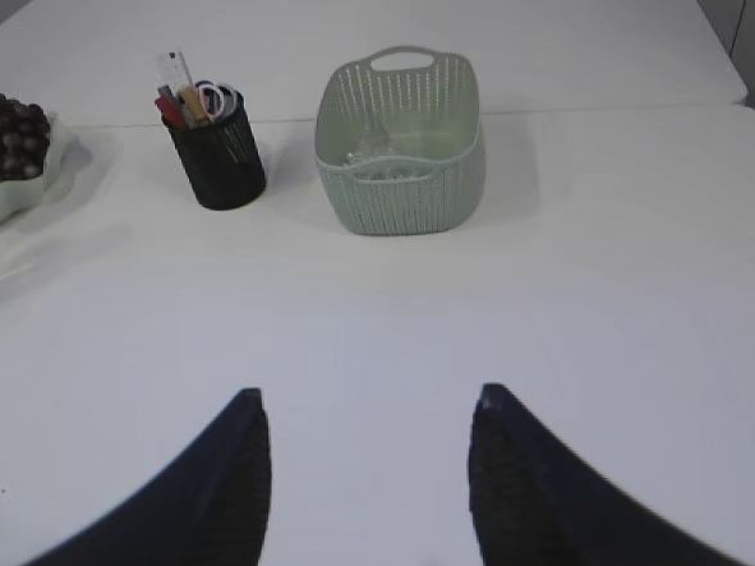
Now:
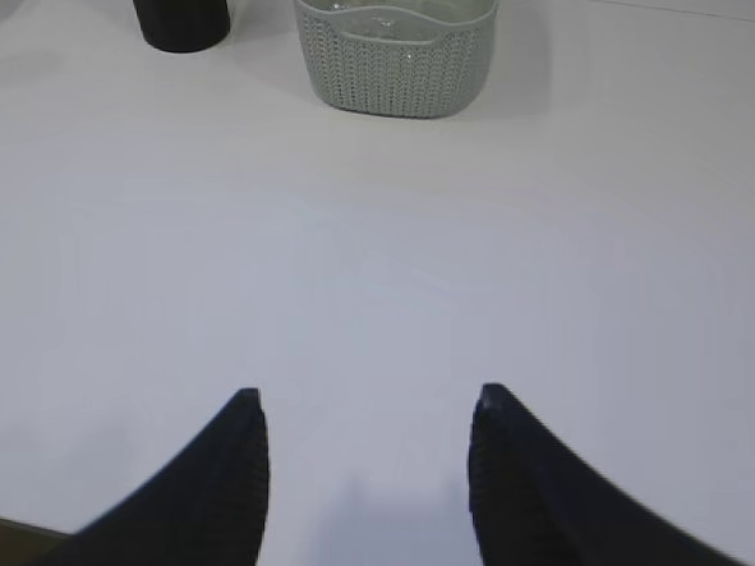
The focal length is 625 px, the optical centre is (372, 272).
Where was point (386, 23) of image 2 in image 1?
[391, 168]
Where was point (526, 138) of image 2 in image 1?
[523, 237]
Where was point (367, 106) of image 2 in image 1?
[385, 230]
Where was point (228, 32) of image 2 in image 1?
[264, 187]
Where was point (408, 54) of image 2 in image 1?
[412, 187]
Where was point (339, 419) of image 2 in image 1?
[396, 500]
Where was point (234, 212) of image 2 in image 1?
[288, 336]
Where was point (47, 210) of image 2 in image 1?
[139, 356]
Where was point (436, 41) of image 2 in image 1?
[433, 175]
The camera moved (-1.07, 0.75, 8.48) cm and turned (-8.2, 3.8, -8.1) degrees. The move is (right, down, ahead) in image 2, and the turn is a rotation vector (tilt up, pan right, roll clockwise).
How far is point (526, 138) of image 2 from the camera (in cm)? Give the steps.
Match in image 1: (523, 237)
Lens distortion: small
Without the rotation = (523, 237) rotated by (8.2, -3.8, 8.1) degrees = (492, 166)
Disparity in x = 492 - 526 = -34 px
Pixels from centre = 492 - 372 = 120 px
Depth = (focal length * move right - pixels from centre * move ahead) / disparity = (625 * (-1.07) - 120 * 8.48) / (-34) = (-668.75 - 1017.6) / (-34) = -1686.35 / (-34) = 49.6 cm
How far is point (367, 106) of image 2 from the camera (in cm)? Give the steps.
Match in image 1: (385, 230)
Lens distortion: small
Without the rotation = (385, 230) rotated by (8.2, -3.8, 8.1) degrees = (356, 138)
Disparity in y = 138 - 106 = 32 px
Pixels from centre = 138 - 272 = -134 px
Depth = (focal length * move down - pixels from centre * move ahead) / disparity = (625 * 0.75 - (-134) * 8.48) / 32 = (468.75 - (-1136.32)) / 32 = 1605.07 / 32 = 50.2 cm
